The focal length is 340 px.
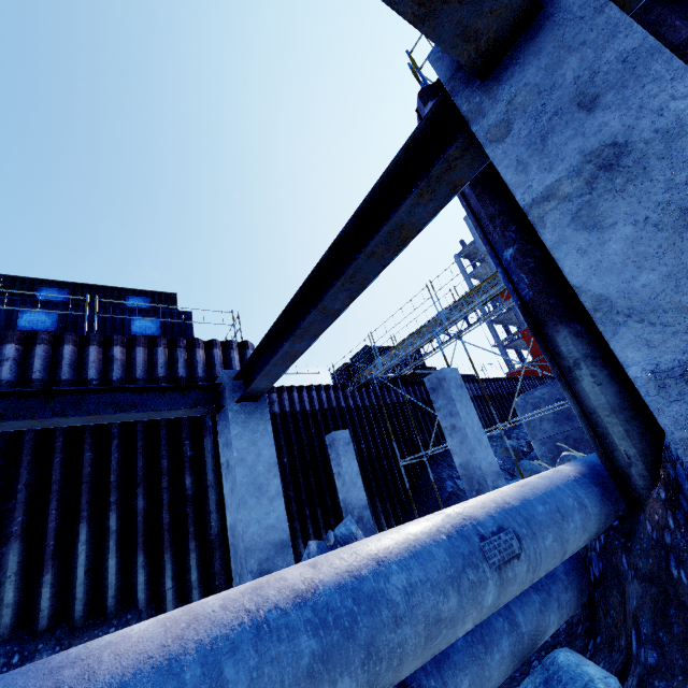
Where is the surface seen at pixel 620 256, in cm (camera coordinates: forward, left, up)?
(124, -100, 32)

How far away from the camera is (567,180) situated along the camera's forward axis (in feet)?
4.57

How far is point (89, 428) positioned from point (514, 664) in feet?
28.8

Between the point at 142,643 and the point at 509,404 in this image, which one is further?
the point at 509,404

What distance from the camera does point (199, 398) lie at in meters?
5.05

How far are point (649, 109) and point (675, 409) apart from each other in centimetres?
102

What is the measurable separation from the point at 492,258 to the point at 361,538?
7.03 meters

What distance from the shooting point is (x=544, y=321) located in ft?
12.5

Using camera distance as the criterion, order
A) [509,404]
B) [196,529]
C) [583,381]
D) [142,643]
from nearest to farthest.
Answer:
[142,643] → [583,381] → [196,529] → [509,404]

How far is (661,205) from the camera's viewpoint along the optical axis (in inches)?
45.4

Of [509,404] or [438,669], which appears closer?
[438,669]

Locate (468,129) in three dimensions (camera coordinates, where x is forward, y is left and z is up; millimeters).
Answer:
(1937, -699, 1207)

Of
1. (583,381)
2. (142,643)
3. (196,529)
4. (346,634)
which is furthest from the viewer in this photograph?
(196,529)

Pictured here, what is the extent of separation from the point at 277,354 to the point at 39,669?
114 inches

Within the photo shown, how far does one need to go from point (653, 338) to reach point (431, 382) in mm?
7237

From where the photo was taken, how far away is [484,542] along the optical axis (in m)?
2.32

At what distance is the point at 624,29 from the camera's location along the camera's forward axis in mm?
1256

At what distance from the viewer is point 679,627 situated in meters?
2.49

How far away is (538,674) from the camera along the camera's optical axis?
2719mm

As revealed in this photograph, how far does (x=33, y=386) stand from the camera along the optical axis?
25.0 feet

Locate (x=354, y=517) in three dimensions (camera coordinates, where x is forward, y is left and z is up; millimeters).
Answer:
(10523, -312, -5311)

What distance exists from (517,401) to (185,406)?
11865mm

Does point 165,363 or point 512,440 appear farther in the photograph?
point 512,440
